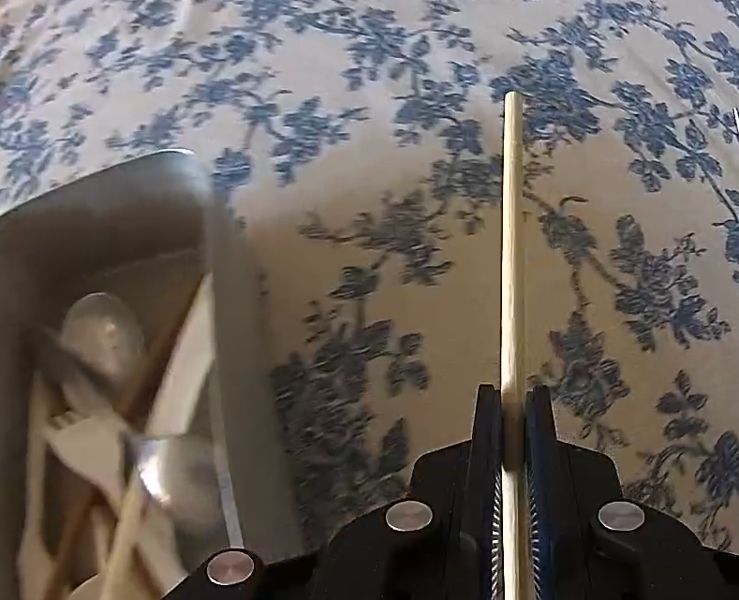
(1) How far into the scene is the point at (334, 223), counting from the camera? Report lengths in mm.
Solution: 232 mm.
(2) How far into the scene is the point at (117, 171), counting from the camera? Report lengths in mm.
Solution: 198 mm.
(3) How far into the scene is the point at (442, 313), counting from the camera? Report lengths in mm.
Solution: 202 mm.
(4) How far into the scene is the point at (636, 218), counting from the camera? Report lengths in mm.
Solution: 205 mm.
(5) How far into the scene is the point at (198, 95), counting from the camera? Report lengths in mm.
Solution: 298 mm.
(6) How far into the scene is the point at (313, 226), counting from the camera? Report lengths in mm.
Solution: 233 mm.
